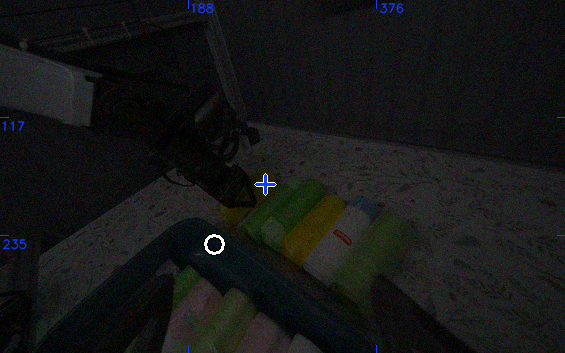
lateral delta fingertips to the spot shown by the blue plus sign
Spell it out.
Left: two centimetres
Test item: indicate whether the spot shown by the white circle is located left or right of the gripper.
Left
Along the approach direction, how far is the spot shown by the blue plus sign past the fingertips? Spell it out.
Thirty-one centimetres
